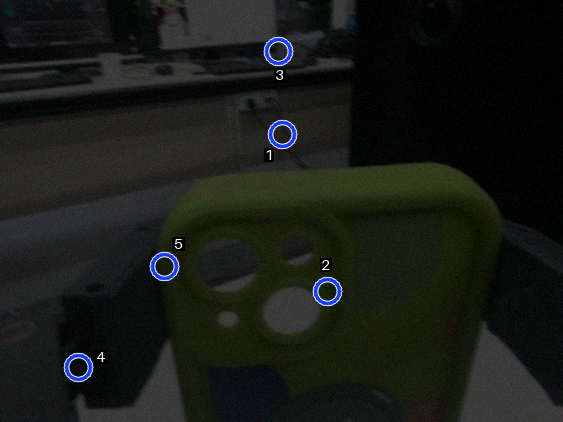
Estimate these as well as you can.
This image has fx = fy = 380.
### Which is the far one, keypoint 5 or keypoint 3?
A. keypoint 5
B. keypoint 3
B

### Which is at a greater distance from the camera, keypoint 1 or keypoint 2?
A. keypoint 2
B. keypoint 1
B

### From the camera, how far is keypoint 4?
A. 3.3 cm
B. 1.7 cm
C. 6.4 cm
C

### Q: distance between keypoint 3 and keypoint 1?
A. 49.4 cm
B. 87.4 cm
A

